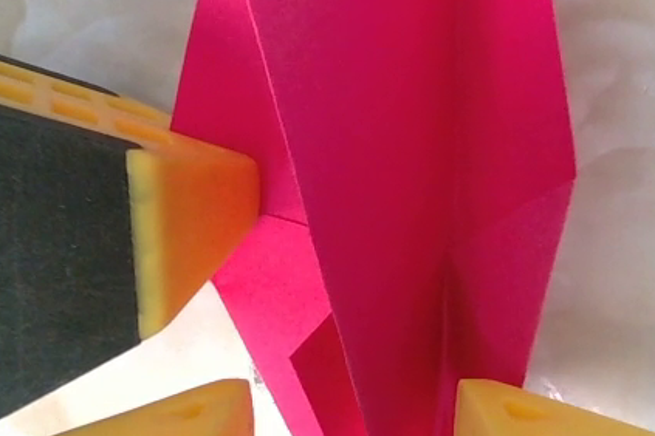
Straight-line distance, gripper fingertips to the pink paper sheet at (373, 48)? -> 0.056 m
